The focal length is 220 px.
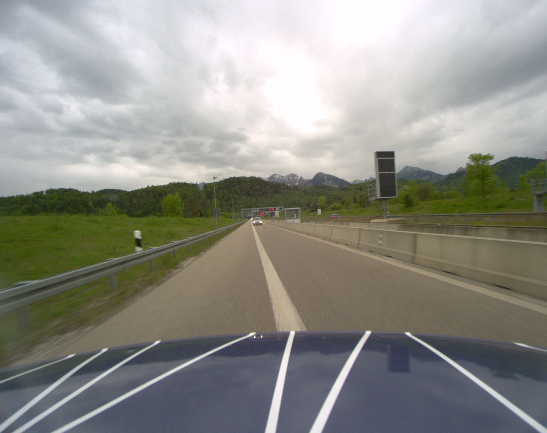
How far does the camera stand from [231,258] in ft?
31.5

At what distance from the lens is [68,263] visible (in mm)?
9485

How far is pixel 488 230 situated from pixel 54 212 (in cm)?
2438

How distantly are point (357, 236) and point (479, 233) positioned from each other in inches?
176

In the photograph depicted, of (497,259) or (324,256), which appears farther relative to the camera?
(324,256)

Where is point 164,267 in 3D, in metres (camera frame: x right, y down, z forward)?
(-3.67, 1.76, 8.10)

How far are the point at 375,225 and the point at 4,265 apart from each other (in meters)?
17.5

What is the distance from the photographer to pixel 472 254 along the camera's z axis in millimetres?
4420

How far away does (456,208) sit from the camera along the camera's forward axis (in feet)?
98.2

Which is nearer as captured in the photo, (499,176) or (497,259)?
(497,259)

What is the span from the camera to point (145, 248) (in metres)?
14.4

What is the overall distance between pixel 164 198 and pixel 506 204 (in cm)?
5977

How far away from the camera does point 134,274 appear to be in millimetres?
8256

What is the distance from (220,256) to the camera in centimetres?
1012

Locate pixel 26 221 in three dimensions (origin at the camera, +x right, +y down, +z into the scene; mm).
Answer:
(-15034, 298, 15295)

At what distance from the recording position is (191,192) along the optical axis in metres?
62.5

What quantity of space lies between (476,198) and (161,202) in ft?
196

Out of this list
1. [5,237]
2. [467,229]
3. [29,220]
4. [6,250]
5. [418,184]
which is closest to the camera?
[467,229]

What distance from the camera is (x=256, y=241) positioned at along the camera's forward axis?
52.0 ft

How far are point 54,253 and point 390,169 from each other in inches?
734

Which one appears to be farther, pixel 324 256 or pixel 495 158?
pixel 495 158

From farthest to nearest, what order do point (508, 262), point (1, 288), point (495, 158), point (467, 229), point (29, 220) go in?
point (495, 158), point (29, 220), point (467, 229), point (1, 288), point (508, 262)

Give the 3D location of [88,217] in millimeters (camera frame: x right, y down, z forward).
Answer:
(-16912, 79, 22551)
